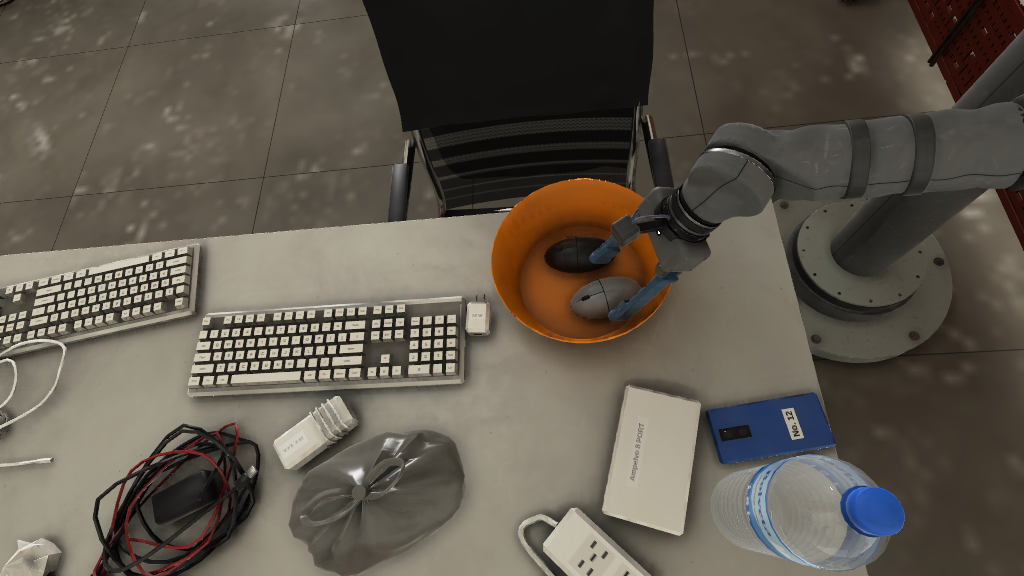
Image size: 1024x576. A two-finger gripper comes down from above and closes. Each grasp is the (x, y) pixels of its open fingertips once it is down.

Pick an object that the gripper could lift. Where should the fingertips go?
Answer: [[310, 408], [329, 459]]

